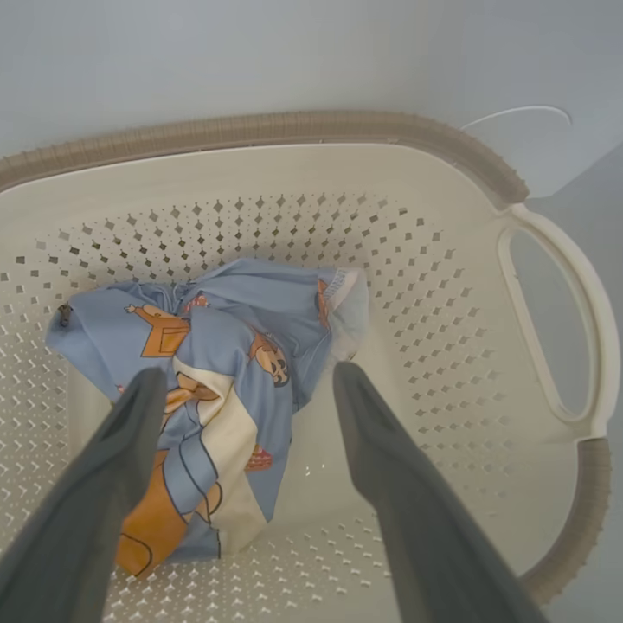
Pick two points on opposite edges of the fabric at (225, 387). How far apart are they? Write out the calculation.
Physical size ≈ 15.1 cm
Endpoints: (197, 280), (262, 527)
Size in pixels = √((262 - 197)² + (527 - 280)²) = 255 px
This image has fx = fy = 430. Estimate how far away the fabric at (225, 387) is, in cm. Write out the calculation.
Depth = focal length × physical size / size in pixels = 430 × 15.1 / 255 = 25.5 cm
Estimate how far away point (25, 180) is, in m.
0.197
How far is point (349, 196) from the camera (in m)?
0.240
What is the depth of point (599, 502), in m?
0.161
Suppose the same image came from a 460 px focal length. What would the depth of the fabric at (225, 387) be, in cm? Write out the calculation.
Depth = focal length × physical size / size in pixels = 460 × 15.1 / 255 = 27.2 cm
